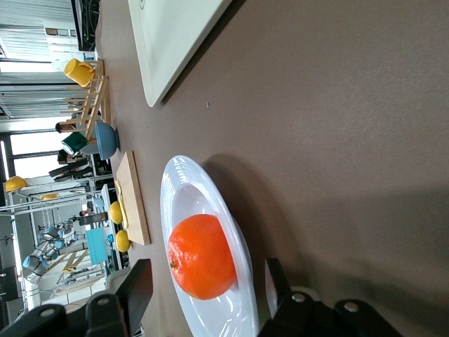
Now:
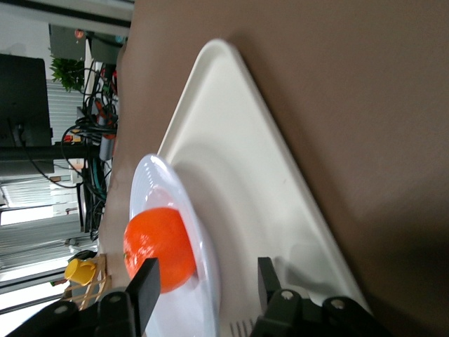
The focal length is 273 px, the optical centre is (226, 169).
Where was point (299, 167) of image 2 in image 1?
out of view
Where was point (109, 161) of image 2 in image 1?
out of view
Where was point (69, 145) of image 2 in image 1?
out of view
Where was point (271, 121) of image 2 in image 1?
out of view
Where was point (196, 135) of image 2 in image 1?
out of view
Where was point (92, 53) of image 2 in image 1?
out of view
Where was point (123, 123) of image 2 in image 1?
out of view
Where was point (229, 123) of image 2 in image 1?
out of view
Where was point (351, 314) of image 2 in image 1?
on the gripper
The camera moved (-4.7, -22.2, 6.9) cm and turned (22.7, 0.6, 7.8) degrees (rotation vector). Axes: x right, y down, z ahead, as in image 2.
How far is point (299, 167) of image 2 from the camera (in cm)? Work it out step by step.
Match in image 1: out of view, so can't triangulate
Depth by eye ≈ 14.7 cm
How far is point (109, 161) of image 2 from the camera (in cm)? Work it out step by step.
Match in image 1: out of view, so can't triangulate
Depth by eye ≈ 73.8 cm
